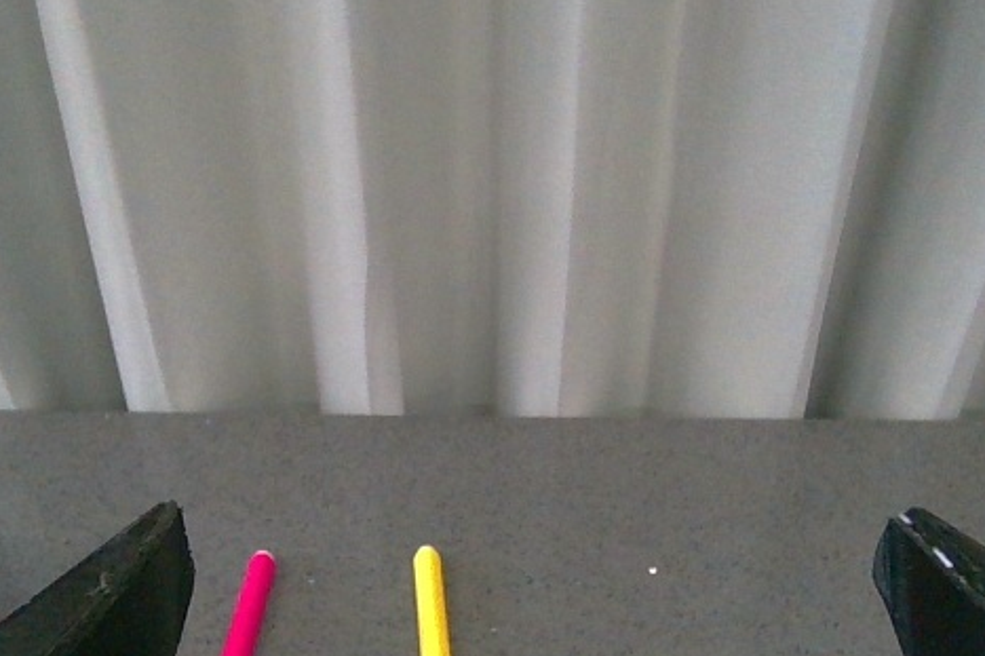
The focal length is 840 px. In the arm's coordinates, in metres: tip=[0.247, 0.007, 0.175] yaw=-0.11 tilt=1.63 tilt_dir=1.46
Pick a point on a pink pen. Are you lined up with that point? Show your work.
Pink pen: at (237, 654)
Spot straight below the gripper: below the picture
Error right in the picture ≈ -0.129 m
Error up in the picture ≈ 0.235 m
Picture right, in the arm's axes = (cos(yaw), sin(yaw)) = (cos(-0.11), sin(-0.11)) = (0.994, -0.110)
Picture up, in the arm's axes = (-sin(yaw), cos(yaw)) = (0.110, 0.994)
Move = error right × picture right + error up × picture up = -0.129 × (0.994, -0.110) + 0.235 × (0.110, 0.994) = (-0.102, 0.248) m
New position = tip + move = (0.247, 0.007) + (-0.102, 0.248) = (0.145, 0.255) m
Distance to move = √((-0.102)² + 0.248²) = 0.268 m
Lined up (within 0.02 m)? 0.268 ≥ 0.02, so no
